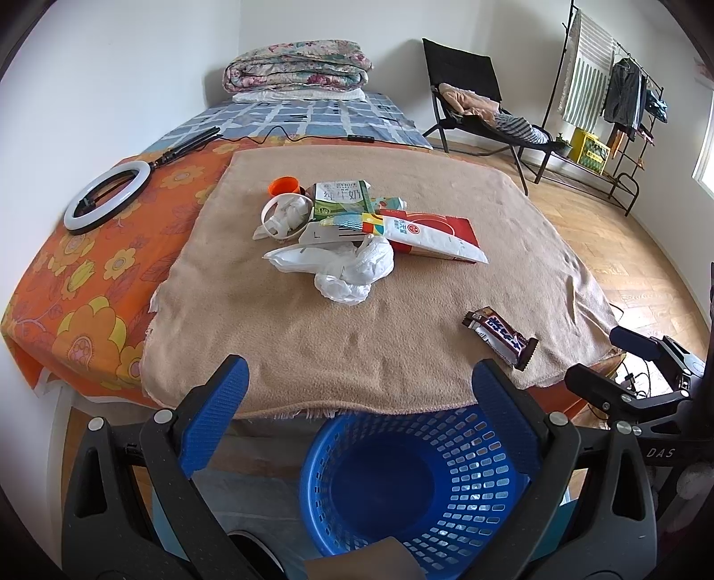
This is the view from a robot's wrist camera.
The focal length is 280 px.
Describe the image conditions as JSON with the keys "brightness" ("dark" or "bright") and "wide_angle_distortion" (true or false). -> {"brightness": "bright", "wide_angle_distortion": true}
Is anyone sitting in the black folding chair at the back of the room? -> No, nobody is
How far into the scene is the spot at pixel (309, 81), counting from the camera? I need it in cm. Use a full sentence. -> From the lens, the spot at pixel (309, 81) is about 106.2 centimetres away.
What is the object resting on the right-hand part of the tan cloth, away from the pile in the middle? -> A wrapped chocolate bar
please estimate depth for the blue basket @ (486, 482)
I need it in cm. Use a full sentence. -> The blue basket @ (486, 482) appears at a camera distance of 26.4 centimetres.
